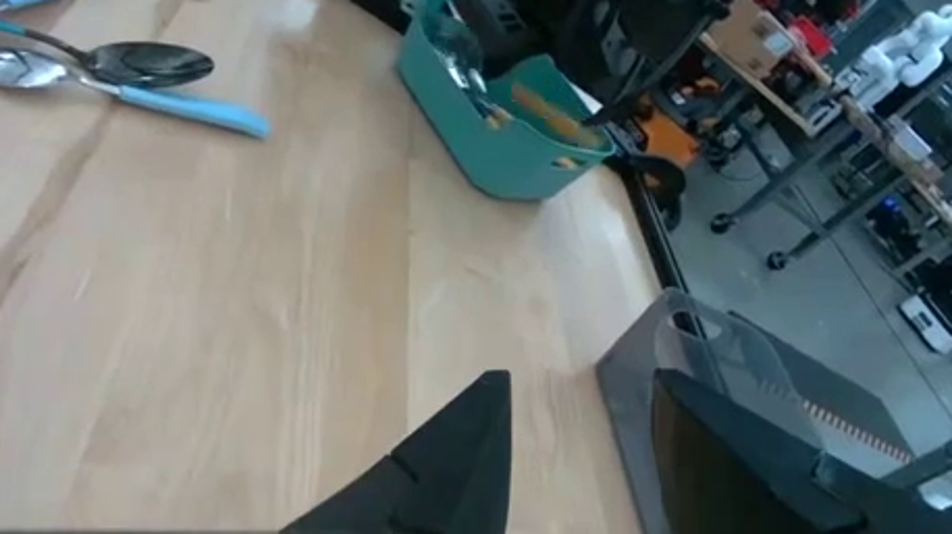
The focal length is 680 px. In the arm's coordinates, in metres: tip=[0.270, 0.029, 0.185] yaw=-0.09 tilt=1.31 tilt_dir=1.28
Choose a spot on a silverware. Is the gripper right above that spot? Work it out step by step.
Silverware: pixel (1, 67)
Spot straight below the gripper: below the image
Offset right in the image ≈ -0.187 m
Offset up in the image ≈ 0.242 m
Image right, in the arm's axes = (cos(yaw), sin(yaw)) = (cos(-0.09), sin(-0.09)) = (0.996, -0.090)
Image up, in the arm's axes = (-sin(yaw), cos(yaw)) = (0.090, 0.996)
Move = offset right * image right + offset up * image up = -0.187 * (0.996, -0.090) + 0.242 * (0.090, 0.996) = (-0.164, 0.258) m
Goal = tip + move = (0.270, 0.029) + (-0.164, 0.258) = (0.106, 0.287) m
Length of the move = sqrt((-0.164)^2 + 0.258^2) = 0.306 m
Lined up (within 0.02 m)? 0.306 >= 0.02, so no
